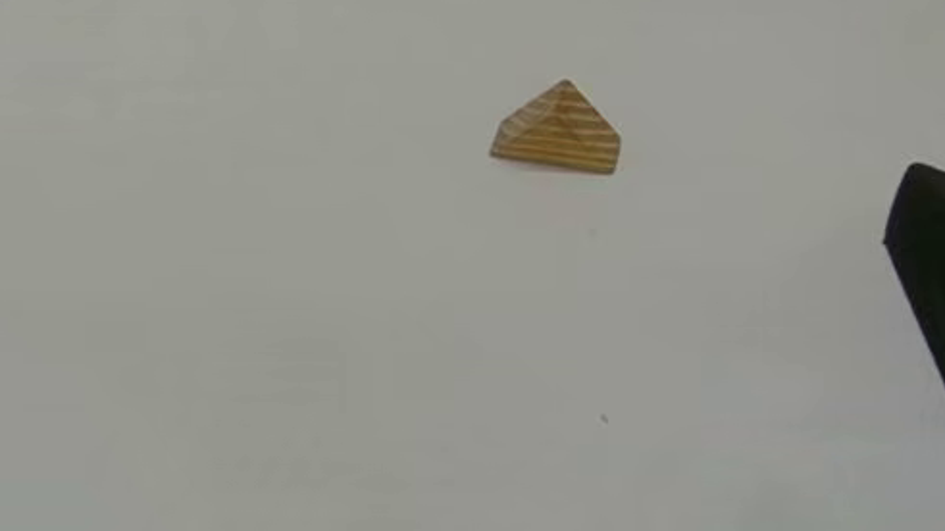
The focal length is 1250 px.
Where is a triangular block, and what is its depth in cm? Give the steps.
Position in the image: (557, 135)
Edges: (508, 115), (616, 132)
Size in pixels = √((616 - 508)² + (132 - 115)²) = 109 px
Physical size ≈ 4.2 cm
Depth = focal length × physical size / size in pixels = 1250 × 4.2 / 109 = 48.2 cm
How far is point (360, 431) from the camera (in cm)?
38.0
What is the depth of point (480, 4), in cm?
57.2
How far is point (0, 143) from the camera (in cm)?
50.2
